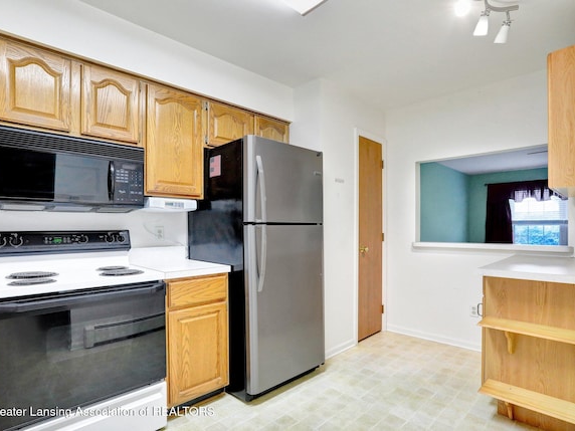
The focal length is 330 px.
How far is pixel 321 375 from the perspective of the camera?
262 cm

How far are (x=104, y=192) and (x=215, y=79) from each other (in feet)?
3.94

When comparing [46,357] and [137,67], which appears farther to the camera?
[137,67]

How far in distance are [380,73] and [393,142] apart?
1.08 metres

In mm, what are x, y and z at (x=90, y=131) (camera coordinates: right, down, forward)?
(-1190, -511, 1954)

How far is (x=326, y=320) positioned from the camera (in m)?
2.96

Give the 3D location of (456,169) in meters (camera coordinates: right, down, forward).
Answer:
(2.38, -0.65, 4.72)

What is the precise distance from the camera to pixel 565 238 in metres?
3.16

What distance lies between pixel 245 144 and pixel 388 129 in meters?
2.25

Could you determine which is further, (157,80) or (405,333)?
(405,333)

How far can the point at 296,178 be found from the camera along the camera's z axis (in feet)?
8.07

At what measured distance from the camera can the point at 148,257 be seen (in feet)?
7.82

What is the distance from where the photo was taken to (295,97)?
10.3 feet

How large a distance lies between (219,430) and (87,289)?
42.8 inches

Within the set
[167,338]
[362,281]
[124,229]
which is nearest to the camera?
[167,338]

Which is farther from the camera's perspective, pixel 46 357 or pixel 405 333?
pixel 405 333

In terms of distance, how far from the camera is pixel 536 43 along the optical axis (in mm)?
2402

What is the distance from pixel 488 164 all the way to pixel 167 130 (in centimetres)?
408

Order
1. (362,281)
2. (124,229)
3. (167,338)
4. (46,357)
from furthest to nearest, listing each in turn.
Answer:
(362,281)
(124,229)
(167,338)
(46,357)

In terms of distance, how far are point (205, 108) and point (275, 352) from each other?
1870mm

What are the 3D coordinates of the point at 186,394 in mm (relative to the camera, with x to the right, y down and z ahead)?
(-629, 1111, 2026)

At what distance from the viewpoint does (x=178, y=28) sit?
7.07ft

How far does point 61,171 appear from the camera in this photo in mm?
1857
